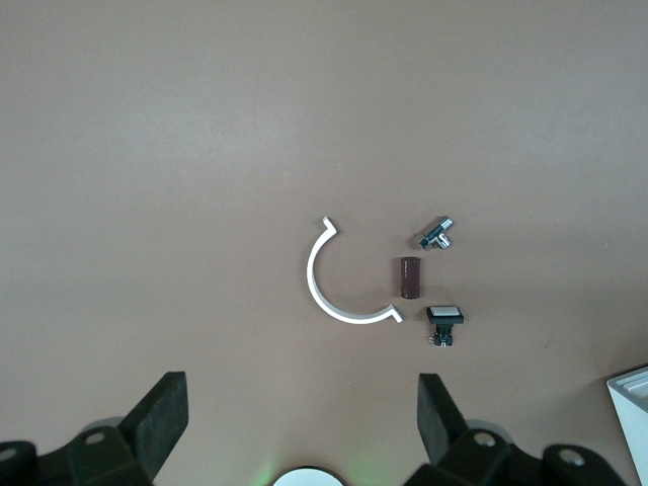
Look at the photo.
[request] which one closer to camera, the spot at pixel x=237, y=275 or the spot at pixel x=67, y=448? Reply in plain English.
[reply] It's the spot at pixel x=67, y=448.
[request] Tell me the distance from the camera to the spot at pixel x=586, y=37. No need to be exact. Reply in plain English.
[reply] Looks like 55 centimetres.
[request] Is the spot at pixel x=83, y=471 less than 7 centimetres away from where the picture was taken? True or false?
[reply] false
